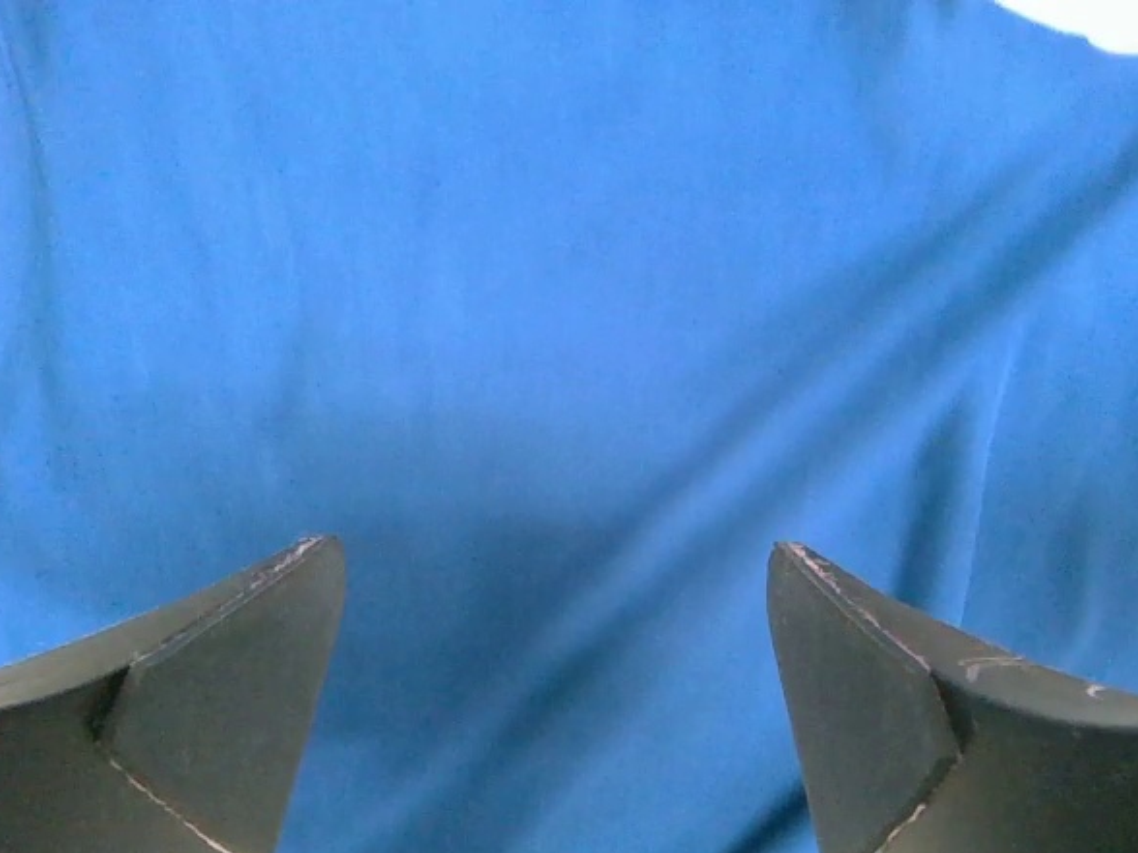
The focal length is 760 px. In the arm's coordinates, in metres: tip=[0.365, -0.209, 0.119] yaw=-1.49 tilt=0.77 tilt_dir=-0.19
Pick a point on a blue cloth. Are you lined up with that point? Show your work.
Blue cloth: at (593, 291)
Going straight down, the gripper lands at: (485, 479)
Offset right in the image ≈ 0.035 m
Offset up in the image ≈ 0.060 m
Image right, in the arm's axes = (cos(yaw), sin(yaw)) = (cos(-1.49), sin(-1.49)) = (0.081, -0.997)
Image up, in the arm's axes = (-sin(yaw), cos(yaw)) = (0.997, 0.081)
Move = offset right · image right + offset up · image up = 0.035 · (0.081, -0.997) + 0.060 · (0.997, 0.081) = (0.063, -0.030) m
Target = tip + move = (0.365, -0.209) + (0.063, -0.030) = (0.428, -0.239) m
Distance to move = √(0.063² + (-0.030)²) = 0.070 m
Lined up (within 0.02 m)? 0.070 ≥ 0.02, so no
